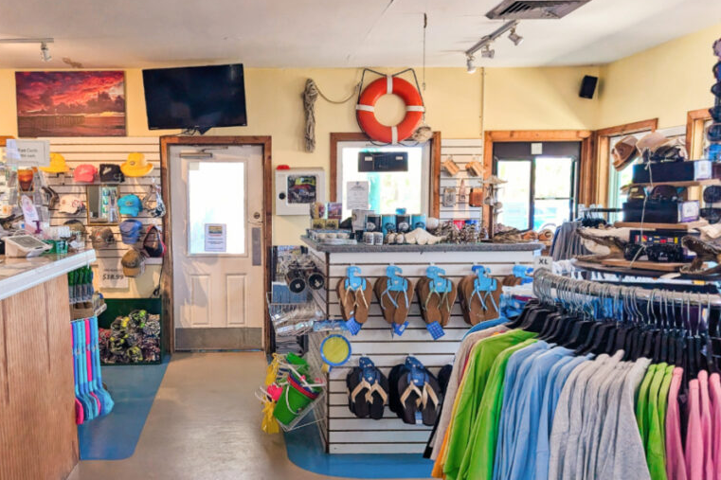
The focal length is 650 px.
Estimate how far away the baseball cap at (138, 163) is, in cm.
648.0
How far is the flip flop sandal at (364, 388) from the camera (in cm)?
380.7
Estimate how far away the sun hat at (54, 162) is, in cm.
641.0
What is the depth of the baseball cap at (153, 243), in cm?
646.5
